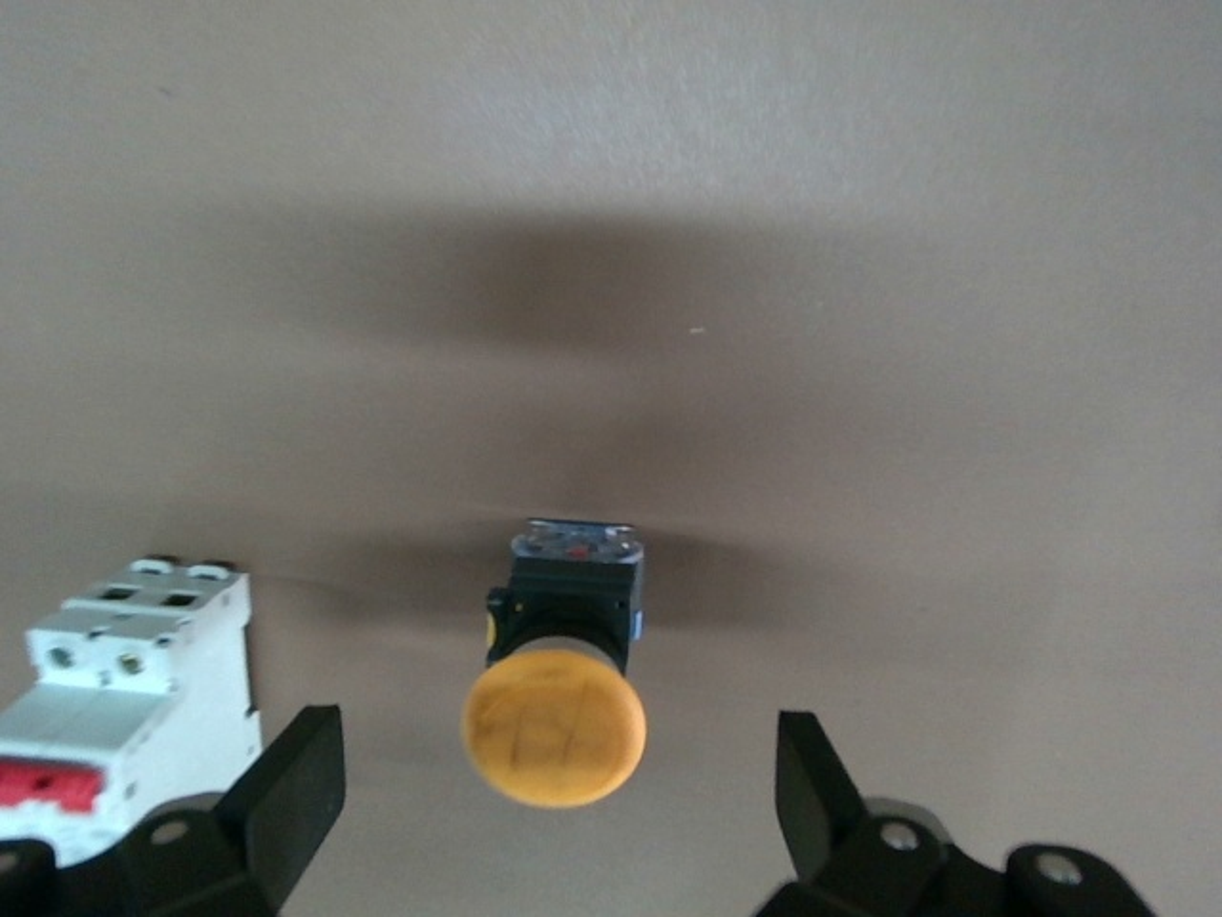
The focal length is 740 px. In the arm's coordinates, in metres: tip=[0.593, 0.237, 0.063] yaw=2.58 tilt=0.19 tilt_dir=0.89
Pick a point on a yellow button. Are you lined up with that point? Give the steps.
Yellow button: pixel (554, 723)
Where the gripper would land: (567, 730)
Gap right in the picture ≈ -0.002 m
Gap up in the picture ≈ 0.008 m
Picture right, in the arm's axes = (cos(yaw), sin(yaw)) = (cos(2.58), sin(2.58)) = (-0.846, 0.533)
Picture up, in the arm's axes = (-sin(yaw), cos(yaw)) = (-0.533, -0.846)
Move = gap right × picture right + gap up × picture up = -0.002 × (-0.846, 0.533) + 0.008 × (-0.533, -0.846) = (-0.003, -0.008) m
Target = tip + move = (0.593, 0.237) + (-0.003, -0.008) = (0.590, 0.229) m
Distance to move = √((-0.003)² + (-0.008)²) = 0.009 m
Lined up (within 0.02 m)? 0.009 < 0.02, so yes
